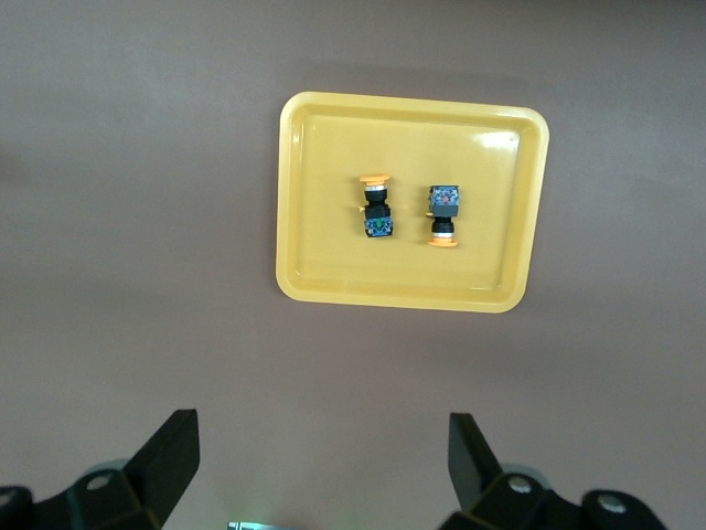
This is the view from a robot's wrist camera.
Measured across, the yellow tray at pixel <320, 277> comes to 337 millimetres.
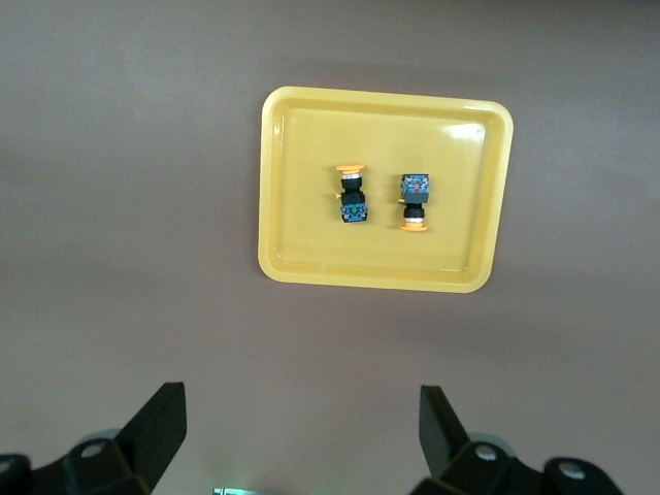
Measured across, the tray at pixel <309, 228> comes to 336 millimetres.
